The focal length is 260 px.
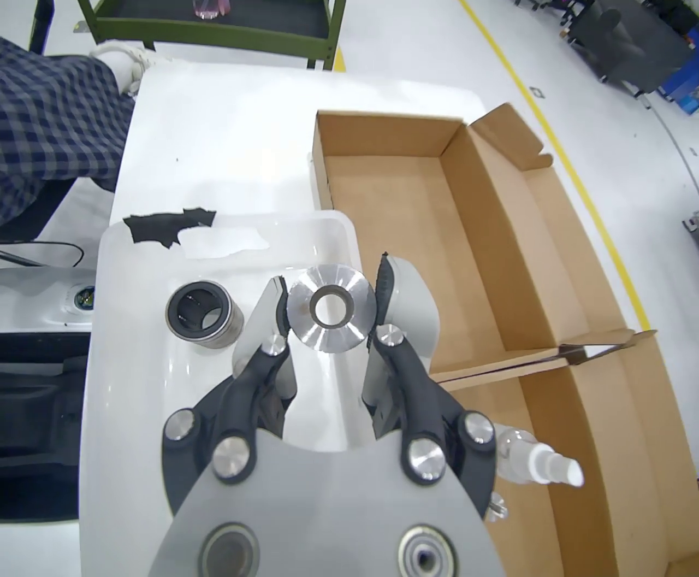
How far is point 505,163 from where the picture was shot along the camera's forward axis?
40.7 centimetres

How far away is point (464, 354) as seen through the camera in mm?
305

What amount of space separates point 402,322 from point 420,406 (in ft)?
0.124

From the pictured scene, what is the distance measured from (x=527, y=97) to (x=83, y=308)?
8.029 ft

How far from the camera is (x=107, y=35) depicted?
58.8 centimetres

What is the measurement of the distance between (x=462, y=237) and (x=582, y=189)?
168.8 centimetres

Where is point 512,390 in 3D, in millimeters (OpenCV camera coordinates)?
(202, 138, 300)

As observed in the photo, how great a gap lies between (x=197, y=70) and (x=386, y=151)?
0.320 m

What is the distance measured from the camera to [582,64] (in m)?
2.149

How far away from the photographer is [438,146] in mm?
388

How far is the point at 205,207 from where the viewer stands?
1.033 ft

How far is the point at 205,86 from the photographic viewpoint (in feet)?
1.245

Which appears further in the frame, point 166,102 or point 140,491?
point 166,102

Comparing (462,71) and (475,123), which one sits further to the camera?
(462,71)

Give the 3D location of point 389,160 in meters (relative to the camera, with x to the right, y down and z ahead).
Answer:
(0.070, -0.173, 0.390)

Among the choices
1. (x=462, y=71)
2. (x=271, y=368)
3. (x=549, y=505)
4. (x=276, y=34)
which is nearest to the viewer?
(x=271, y=368)

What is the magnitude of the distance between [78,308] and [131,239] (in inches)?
15.03

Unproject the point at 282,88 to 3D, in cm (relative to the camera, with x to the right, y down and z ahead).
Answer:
(-9.7, -29.5, 40.4)

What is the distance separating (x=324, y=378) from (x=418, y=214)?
0.248 m

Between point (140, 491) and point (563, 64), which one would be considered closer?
point (140, 491)

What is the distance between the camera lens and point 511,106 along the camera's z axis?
0.338 m

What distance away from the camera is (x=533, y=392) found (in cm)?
28.8

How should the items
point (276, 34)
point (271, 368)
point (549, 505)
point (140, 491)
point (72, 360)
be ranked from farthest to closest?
point (276, 34), point (72, 360), point (549, 505), point (140, 491), point (271, 368)
